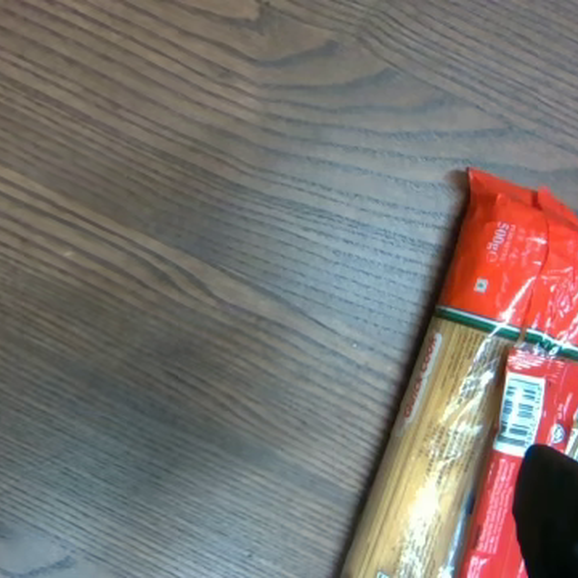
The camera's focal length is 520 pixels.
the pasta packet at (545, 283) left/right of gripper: Right
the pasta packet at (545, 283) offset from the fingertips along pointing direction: 0.125 meters
